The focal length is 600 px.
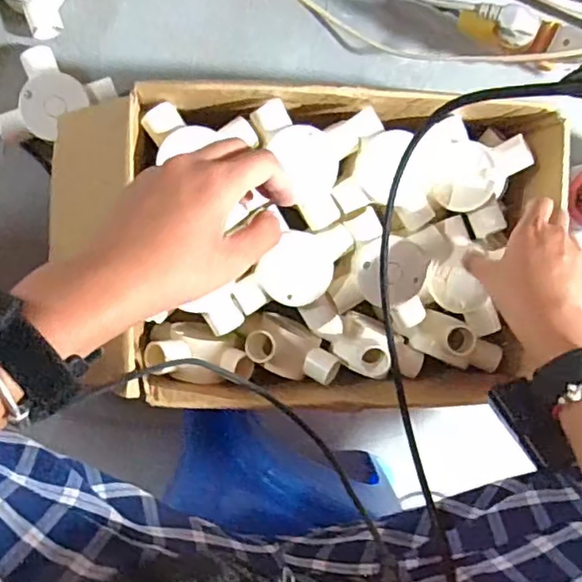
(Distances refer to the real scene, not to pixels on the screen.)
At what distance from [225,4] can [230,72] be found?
0.07m

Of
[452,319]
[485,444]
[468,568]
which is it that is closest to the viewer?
[468,568]

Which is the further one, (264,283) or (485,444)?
(485,444)

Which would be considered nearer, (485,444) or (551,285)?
(551,285)

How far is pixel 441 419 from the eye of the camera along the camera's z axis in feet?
2.41

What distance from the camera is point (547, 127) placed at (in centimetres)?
53.8

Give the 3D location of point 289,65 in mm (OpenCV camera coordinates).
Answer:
(-2, -240, 645)

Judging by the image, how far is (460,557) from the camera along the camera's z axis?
40.1 centimetres

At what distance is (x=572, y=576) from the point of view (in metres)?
0.37

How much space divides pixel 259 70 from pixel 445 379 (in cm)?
37.8

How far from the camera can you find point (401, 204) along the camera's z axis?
55.2 cm

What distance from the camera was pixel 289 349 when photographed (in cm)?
58.5

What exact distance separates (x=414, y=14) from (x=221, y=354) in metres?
0.41

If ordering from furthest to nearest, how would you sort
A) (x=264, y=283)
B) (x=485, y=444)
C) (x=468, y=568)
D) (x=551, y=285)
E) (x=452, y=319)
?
(x=485, y=444) → (x=452, y=319) → (x=264, y=283) → (x=551, y=285) → (x=468, y=568)

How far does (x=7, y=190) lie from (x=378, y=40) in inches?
16.39

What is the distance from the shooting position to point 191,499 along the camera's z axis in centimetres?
49.5

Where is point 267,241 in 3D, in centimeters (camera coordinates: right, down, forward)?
(-1.3, -2.7, 33.4)

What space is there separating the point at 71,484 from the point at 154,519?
0.06m

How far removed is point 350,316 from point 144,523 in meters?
0.29

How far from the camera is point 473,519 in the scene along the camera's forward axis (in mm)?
416

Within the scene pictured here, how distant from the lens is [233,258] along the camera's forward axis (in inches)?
12.43

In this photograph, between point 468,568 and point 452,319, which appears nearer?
point 468,568

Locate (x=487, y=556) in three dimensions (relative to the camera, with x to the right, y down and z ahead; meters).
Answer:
(0.129, 0.175, 0.397)
